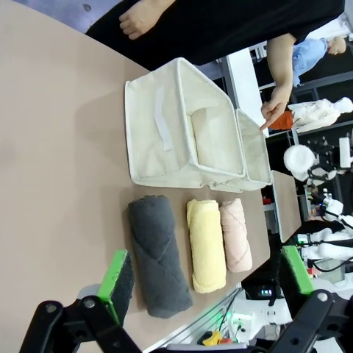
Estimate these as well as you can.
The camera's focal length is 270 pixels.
Would a 3.7 cm slot accommodate the grey towel seen at (157, 257) widthwise? Answer yes or no.
Answer:
No
In the actual world, the tabletop seen at (49, 185) is how far from the grey towel seen at (157, 257)? Tell me briefly.
Answer:
Roughly 20.2 cm.
